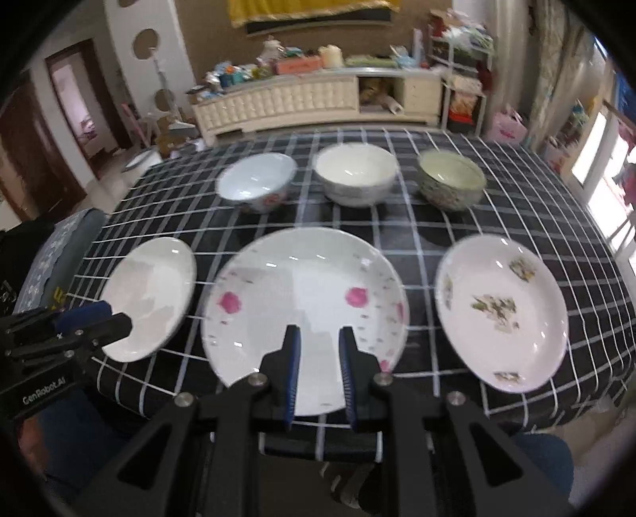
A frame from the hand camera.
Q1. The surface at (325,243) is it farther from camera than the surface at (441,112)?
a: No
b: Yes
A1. a

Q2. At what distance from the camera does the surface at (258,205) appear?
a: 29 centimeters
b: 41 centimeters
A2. a

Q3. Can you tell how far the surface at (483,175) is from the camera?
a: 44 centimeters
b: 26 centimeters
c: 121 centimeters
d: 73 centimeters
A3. b

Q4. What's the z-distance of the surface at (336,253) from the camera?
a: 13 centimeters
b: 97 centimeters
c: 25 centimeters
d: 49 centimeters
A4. c

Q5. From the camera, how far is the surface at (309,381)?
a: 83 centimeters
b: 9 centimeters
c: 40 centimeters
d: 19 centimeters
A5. d

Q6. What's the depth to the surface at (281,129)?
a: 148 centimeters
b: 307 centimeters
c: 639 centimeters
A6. a

